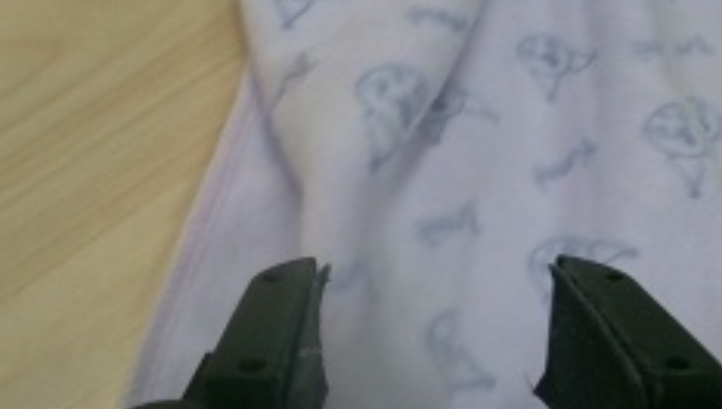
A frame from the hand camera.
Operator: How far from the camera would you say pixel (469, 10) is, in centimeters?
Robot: approx. 20.1 centimeters
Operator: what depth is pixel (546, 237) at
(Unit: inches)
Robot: approx. 6.9 inches
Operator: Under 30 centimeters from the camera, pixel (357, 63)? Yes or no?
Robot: yes
